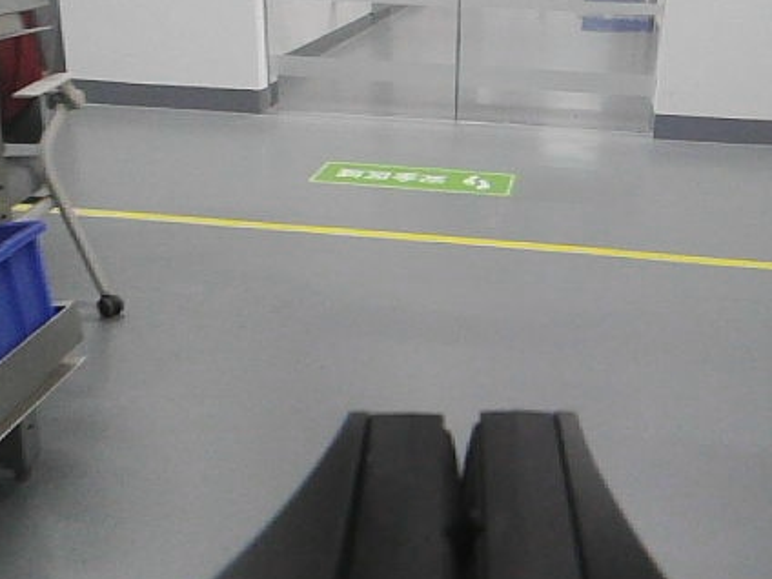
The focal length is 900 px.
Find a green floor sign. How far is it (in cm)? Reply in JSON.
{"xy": [339, 173], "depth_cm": 342.1}
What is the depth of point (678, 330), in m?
2.244
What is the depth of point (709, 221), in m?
3.010
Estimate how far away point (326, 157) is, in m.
3.638
